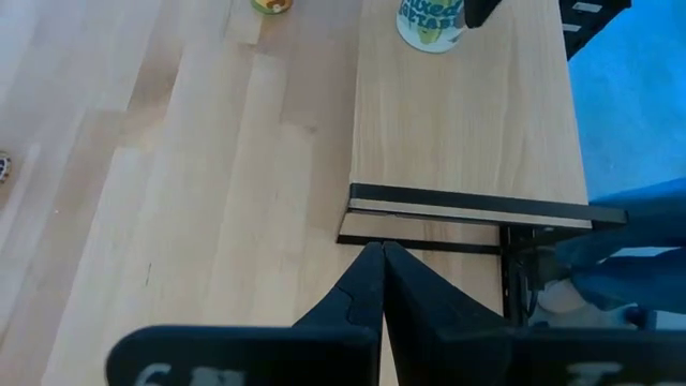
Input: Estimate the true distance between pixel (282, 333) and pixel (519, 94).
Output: 0.332 metres.
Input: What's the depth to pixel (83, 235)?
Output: 0.379 metres.
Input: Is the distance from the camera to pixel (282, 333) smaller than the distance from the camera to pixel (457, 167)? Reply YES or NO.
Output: YES.
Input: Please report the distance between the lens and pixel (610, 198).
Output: 0.908 metres.
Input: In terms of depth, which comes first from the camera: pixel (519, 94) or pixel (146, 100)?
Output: Pixel (519, 94).
